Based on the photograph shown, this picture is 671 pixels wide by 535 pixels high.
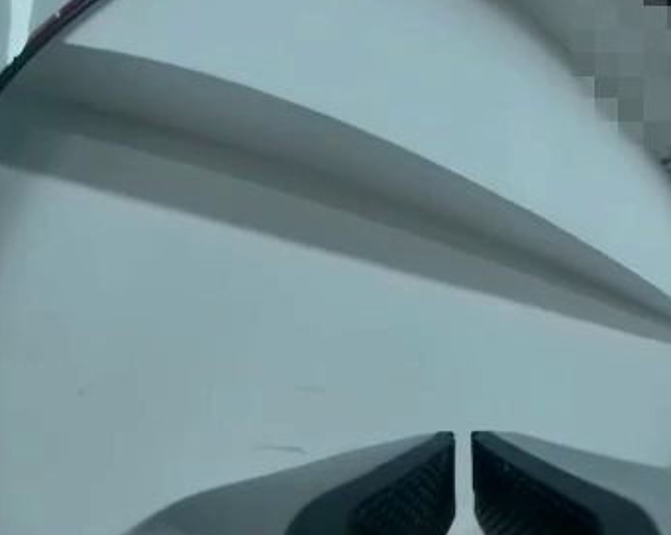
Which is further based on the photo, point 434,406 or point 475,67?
point 475,67

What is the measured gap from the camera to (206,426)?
0.423m

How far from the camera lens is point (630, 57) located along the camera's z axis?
1.022 m

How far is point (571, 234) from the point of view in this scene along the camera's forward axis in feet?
1.827

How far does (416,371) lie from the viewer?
52.3cm

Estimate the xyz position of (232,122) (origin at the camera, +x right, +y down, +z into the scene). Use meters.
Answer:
(-0.190, -0.246, 0.521)

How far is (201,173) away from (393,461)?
0.591 metres

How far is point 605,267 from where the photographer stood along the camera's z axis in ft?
2.118

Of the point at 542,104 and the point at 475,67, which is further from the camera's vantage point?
the point at 542,104

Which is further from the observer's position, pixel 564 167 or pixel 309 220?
pixel 564 167

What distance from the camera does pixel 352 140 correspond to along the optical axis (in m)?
0.496

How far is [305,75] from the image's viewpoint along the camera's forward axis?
48.0 cm

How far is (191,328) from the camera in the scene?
1.538 ft

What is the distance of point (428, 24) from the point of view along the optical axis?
0.700 m

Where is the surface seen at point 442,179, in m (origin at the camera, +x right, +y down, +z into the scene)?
(0.192, -0.171, 0.525)

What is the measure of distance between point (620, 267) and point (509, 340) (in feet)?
1.602

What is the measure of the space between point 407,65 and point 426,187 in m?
0.290

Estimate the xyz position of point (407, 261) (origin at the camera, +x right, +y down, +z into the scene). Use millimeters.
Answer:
(144, -13, 600)

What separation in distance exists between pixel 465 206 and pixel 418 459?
1.946 feet

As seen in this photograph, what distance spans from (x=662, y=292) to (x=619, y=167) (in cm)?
62.3

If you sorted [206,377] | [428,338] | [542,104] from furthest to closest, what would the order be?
[542,104] → [428,338] → [206,377]

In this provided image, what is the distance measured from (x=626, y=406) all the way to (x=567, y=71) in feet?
5.563

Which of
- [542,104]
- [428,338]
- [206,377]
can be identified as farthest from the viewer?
[542,104]
